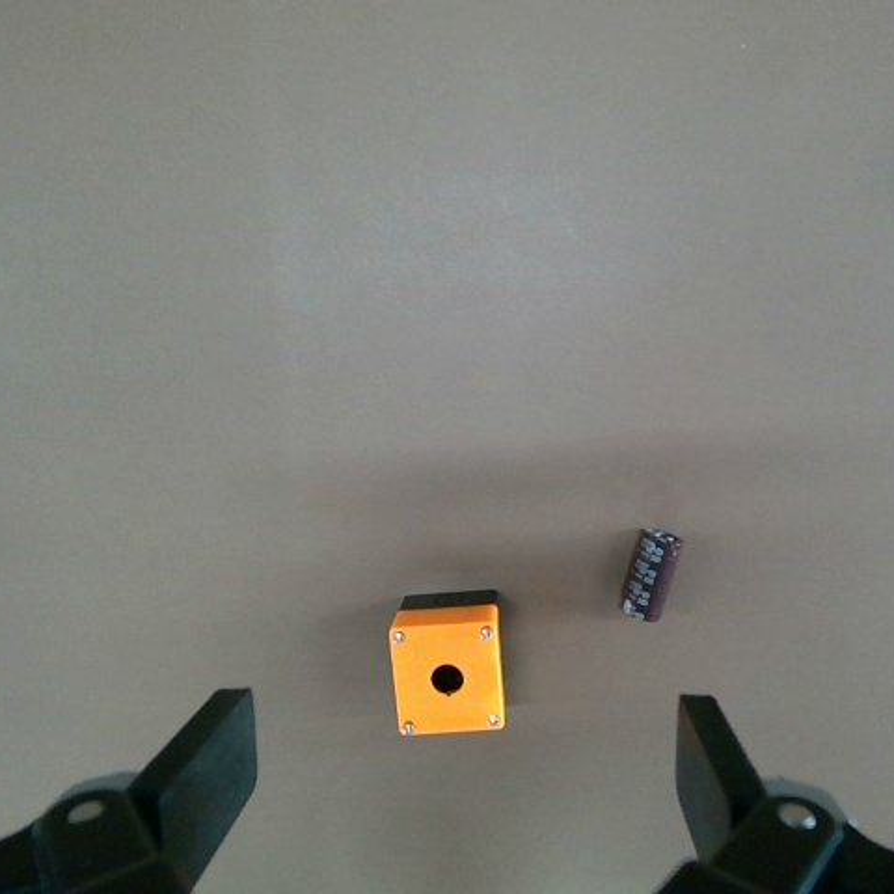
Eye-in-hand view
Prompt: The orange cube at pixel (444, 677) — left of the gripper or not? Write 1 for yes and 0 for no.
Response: 1

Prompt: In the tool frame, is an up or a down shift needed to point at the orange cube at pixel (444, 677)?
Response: down

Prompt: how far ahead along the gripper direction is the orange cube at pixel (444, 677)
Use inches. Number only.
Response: 12

